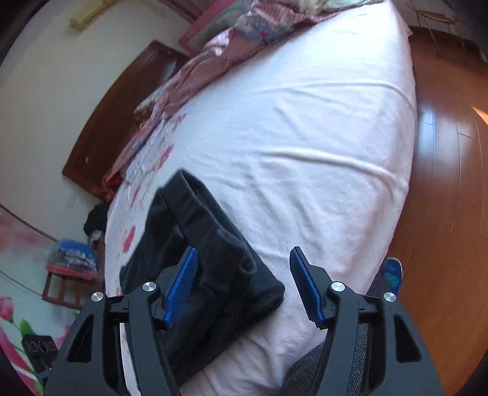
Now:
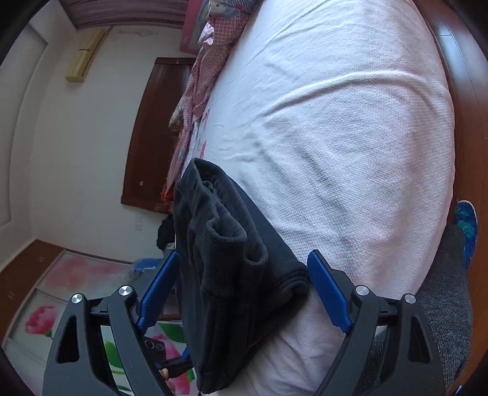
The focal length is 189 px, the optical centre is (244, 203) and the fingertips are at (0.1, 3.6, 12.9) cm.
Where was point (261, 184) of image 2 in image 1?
[247, 212]
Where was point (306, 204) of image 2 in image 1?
[290, 239]
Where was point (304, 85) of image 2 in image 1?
[309, 148]
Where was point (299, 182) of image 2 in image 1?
[288, 221]
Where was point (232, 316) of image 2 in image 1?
[219, 314]
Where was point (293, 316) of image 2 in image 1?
[265, 320]
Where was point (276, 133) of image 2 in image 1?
[272, 176]
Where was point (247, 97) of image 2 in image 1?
[244, 127]
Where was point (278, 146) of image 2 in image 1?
[272, 187]
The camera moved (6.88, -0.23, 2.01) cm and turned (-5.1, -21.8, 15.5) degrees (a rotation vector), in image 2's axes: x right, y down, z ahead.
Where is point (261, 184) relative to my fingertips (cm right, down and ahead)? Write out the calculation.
In image 1: (247, 212)
Lens distortion: small
Without the rotation = (247, 212) rotated by (5.1, 21.8, -15.5) degrees = (322, 184)
Parallax in x = 322 − 261 = 61 px
Pixels from centre = 322 − 244 = 78 px
Depth = (focal length × move right − pixels from centre × move ahead) ÷ parallax = (189 × 6.88 − 78 × 2.01) ÷ 61 = (1300.32 − 156.78) ÷ 61 = 1143.54 ÷ 61 = 18.7 cm
Right of the camera = (x − centre x) × depth ÷ focal length = (261 − 244) × 18.7 ÷ 189 = 1.7 cm
Down from the camera = (y − centre y) × depth ÷ focal length = (184 − 203) × 18.7 ÷ 189 = -1.9 cm
From the fingertips = (right, down, depth) − fingertips = (1.7, -1.9, 18.7) − (0.1, 3.6, 12.9) = (1.6, -5.5, 5.8) cm
Would closing now pinch that exact spot? no
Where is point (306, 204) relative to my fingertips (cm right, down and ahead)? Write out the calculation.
In image 1: (290, 239)
Lens distortion: small
Without the rotation = (290, 239) rotated by (5.1, 21.8, -15.5) degrees = (385, 200)
Parallax in x = 385 − 306 = 79 px
Pixels from centre = 385 − 244 = 141 px
Depth = (focal length × move right − pixels from centre × move ahead) ÷ parallax = (189 × 6.88 − 141 × 2.01) ÷ 79 = (1300.32 − 283.41) ÷ 79 = 1016.91 ÷ 79 = 12.9 cm
Right of the camera ≈ 4.4 cm
Down from the camera ≈ 0.0 cm
From the fingertips = (right, down, depth) − fingertips = (4.4, 0.0, 12.9) − (0.1, 3.6, 12.9) = (4.3, -3.6, 0.0) cm
Would closing now pinch that exact spot? no
